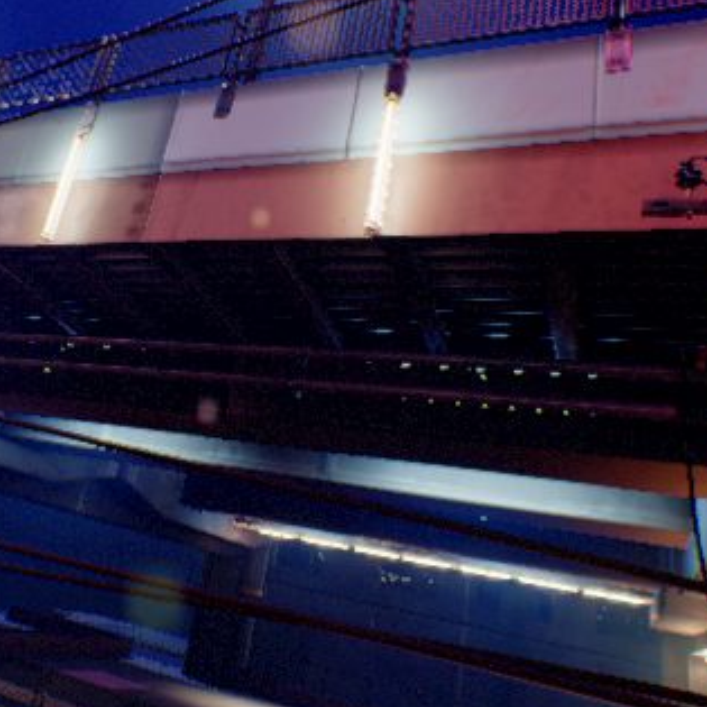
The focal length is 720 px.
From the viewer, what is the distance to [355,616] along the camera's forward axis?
1878 inches

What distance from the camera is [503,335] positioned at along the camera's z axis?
11.0m

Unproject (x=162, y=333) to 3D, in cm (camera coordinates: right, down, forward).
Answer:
(-365, -41, 1310)

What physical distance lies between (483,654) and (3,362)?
13.4 meters

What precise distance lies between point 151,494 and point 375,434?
19.2 meters

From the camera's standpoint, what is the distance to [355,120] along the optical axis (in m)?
9.16

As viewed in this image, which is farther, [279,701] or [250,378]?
[279,701]

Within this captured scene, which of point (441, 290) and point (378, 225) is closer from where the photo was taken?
point (378, 225)

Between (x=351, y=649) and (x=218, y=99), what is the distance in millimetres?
43167

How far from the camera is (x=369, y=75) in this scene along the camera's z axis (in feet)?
30.7

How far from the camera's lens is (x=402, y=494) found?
55.8 ft

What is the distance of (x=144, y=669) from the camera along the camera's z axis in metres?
36.2

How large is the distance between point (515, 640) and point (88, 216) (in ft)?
144

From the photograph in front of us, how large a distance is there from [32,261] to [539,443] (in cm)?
845

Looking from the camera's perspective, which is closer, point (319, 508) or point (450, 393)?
point (450, 393)

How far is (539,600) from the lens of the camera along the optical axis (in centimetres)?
4729

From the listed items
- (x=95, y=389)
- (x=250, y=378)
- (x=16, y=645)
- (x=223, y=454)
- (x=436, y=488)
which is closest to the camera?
(x=250, y=378)

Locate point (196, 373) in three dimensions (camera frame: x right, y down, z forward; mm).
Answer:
(-2788, 315, 12204)

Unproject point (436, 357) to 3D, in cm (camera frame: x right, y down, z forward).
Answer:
(113, 2, 1110)

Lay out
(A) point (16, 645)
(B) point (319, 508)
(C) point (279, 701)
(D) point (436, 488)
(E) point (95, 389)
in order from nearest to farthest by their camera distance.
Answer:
(E) point (95, 389) < (D) point (436, 488) < (B) point (319, 508) < (A) point (16, 645) < (C) point (279, 701)

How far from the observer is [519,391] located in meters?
11.0

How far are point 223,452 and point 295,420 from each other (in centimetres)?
680

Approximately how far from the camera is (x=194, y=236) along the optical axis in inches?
367
